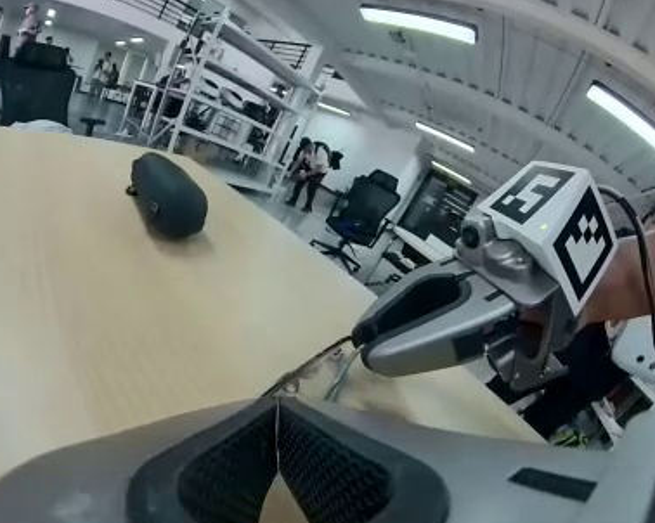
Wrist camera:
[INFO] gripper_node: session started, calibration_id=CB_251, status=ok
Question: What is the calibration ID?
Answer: The calibration ID is CB_251.

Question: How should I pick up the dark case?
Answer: Grip it gently across its narrower sides and lift it straight up off the table.

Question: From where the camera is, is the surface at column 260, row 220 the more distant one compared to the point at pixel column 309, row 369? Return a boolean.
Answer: true

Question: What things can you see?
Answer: I can see a dark rounded case, a wooden table, gripper jaws, a white block with black-and-white markers, office chairs, white metal shelving, people and ceiling lights.

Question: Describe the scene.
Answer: A light wooden table fills the left side of a tilted view, with grey gripper jaws in the foreground and another gripper bearing a marker block on the right. Behind them is a bright indoor workspace with white shelving, office chairs and a few people. Long lights hang from the white ceiling.

